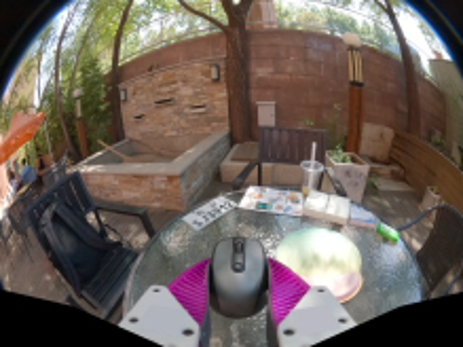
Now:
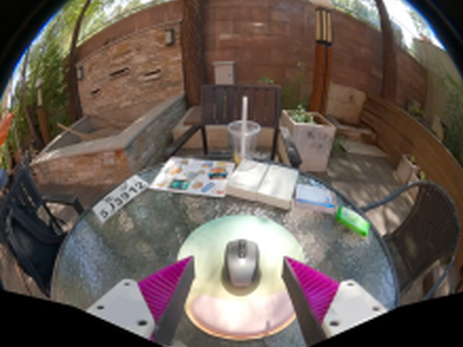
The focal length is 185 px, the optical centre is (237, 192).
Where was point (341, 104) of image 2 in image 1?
[372, 143]
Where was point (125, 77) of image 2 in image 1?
[171, 107]
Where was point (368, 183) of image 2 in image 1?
[397, 216]
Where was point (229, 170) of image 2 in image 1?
[300, 198]
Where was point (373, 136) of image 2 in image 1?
[401, 172]
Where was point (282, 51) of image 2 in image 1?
[318, 92]
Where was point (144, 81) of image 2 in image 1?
[190, 114]
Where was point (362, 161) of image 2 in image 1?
[391, 197]
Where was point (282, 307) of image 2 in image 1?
[352, 280]
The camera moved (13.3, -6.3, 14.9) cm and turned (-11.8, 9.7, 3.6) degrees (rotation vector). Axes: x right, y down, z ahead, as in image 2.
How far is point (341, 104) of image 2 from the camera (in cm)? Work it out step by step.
Match in image 1: (372, 143)
Lens distortion: too large to triangulate
Depth: about 267.0 cm
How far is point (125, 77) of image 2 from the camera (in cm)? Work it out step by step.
Match in image 1: (171, 107)
Lens distortion: too large to triangulate
Depth: about 241.4 cm
